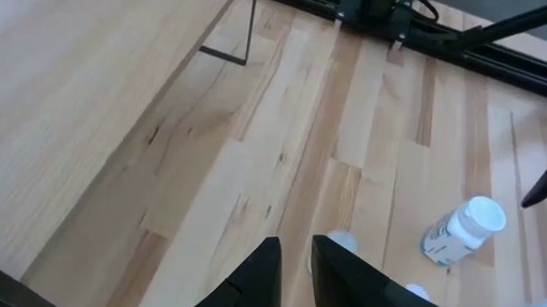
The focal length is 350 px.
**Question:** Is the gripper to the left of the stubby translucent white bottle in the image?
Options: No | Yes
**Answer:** Yes

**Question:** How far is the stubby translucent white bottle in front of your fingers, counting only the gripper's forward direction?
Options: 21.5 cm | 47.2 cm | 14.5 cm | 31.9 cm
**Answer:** 21.5 cm

